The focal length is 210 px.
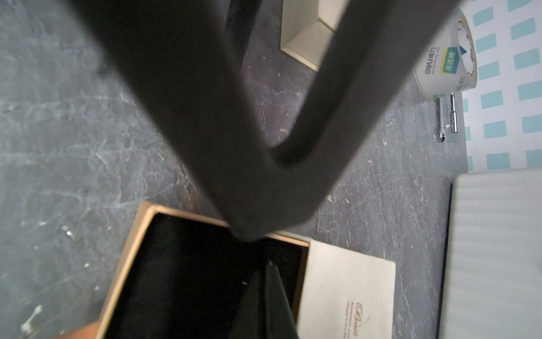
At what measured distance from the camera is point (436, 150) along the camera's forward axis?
0.34m

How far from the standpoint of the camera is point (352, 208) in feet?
0.63

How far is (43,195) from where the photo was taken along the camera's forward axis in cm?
7.5

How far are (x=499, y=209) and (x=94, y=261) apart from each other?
432mm

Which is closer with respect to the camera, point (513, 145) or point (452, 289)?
point (452, 289)

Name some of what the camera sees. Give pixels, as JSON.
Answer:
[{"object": "tiny pale earring", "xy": [244, 282]}]

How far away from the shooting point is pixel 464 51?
334 mm

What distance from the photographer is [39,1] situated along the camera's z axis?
7.7 centimetres

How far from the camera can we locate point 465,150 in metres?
0.45

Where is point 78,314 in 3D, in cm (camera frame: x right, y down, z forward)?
(-7.4, 5.1, 7.8)

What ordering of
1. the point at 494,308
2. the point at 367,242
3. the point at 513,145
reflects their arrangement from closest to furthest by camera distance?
1. the point at 367,242
2. the point at 494,308
3. the point at 513,145

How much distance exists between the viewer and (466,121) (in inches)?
18.90

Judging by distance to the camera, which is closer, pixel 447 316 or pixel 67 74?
pixel 67 74

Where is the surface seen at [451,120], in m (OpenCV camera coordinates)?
(0.307, -0.078, 0.378)

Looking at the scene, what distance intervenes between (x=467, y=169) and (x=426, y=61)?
261 millimetres

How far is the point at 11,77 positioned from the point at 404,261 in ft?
1.07

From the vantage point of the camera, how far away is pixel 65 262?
77 millimetres

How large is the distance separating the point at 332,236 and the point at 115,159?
0.501 ft
